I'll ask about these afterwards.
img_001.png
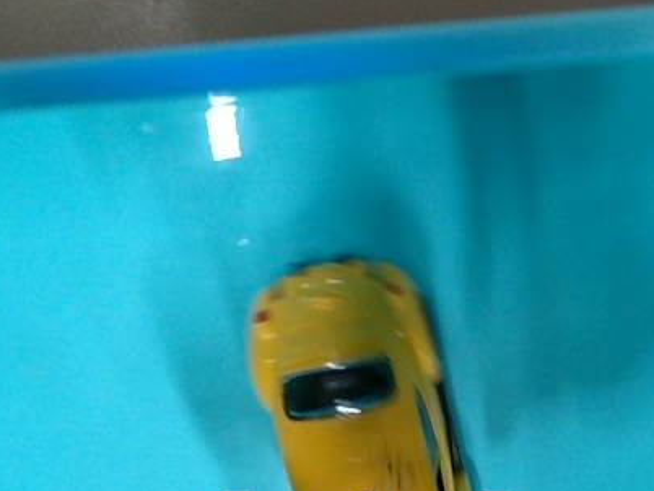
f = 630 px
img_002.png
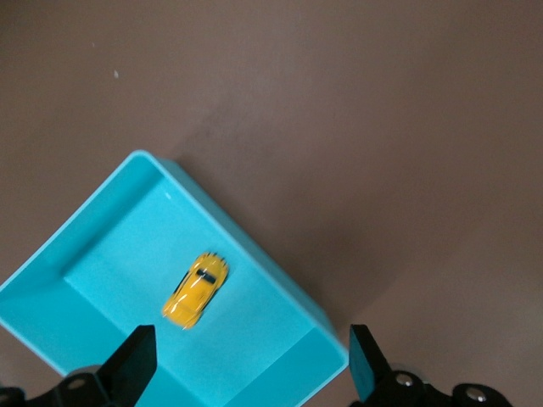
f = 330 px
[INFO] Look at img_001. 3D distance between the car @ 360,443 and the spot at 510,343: 5.8 centimeters
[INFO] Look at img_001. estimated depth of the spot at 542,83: 15.3 centimeters
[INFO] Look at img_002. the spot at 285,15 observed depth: 39.2 centimeters
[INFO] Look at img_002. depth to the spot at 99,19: 39.1 centimeters
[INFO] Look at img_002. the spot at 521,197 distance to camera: 42.9 centimeters
